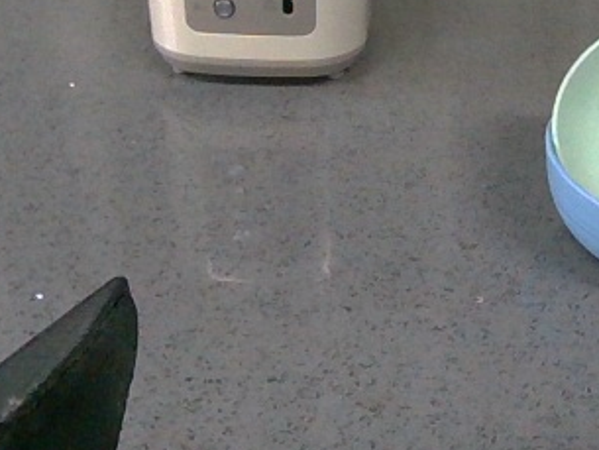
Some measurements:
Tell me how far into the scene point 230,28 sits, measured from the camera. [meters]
0.506 m
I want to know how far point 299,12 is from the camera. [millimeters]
495 mm
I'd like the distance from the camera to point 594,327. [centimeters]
35.7 cm
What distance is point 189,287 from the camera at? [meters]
0.388 m
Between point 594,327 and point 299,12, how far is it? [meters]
0.267 m
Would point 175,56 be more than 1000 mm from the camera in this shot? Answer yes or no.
no
